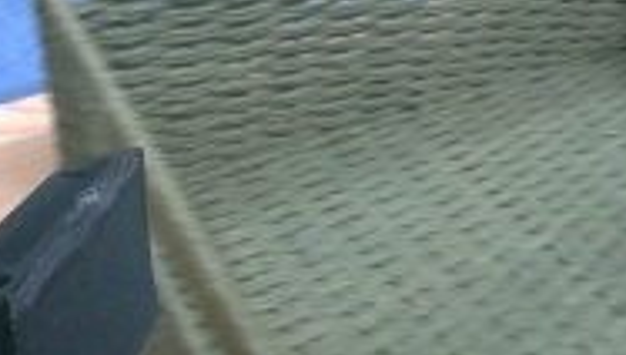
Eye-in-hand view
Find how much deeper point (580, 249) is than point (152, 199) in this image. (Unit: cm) 15.9 centimetres
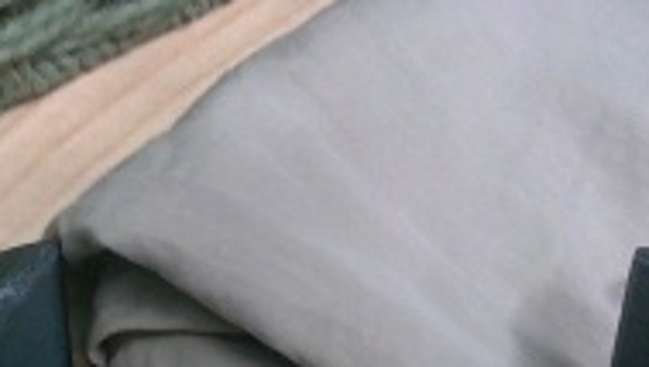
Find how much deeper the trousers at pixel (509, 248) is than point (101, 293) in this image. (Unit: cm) 2.1 centimetres
